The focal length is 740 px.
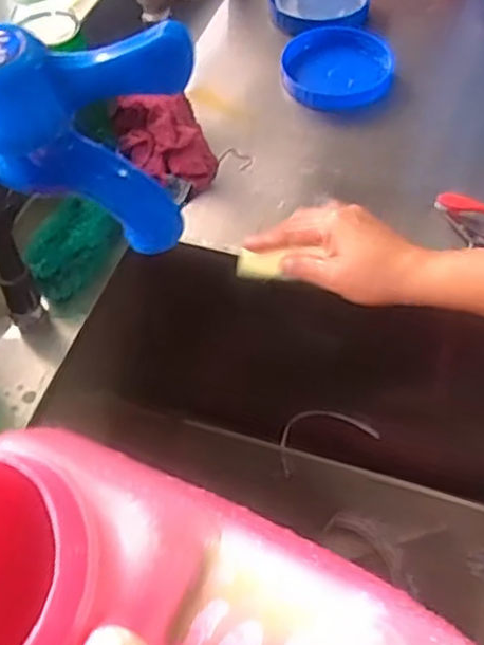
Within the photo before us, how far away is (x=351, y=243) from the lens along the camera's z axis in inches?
21.34

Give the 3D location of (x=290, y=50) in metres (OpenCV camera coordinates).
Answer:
(0.054, -0.306, 0.785)

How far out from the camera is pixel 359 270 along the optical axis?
1.774 feet

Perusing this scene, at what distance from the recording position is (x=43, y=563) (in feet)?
1.378

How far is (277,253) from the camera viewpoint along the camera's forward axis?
1.910 feet

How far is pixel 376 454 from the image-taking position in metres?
0.875

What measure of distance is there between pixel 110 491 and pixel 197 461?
515mm

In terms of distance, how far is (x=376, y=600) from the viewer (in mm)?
399

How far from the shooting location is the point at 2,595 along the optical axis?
41.2cm

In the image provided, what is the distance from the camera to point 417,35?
0.812 metres

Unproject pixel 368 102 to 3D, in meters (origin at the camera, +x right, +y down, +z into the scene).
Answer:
(0.133, -0.233, 0.743)

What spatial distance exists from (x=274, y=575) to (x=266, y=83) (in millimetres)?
562

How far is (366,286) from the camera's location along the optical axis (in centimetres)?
54.2

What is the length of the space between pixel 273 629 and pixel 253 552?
0.040m

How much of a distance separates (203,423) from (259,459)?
0.081 metres

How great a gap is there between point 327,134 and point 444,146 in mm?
120

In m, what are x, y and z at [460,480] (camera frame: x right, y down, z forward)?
(0.246, 0.170, 0.863)

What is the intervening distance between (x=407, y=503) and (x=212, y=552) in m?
0.518
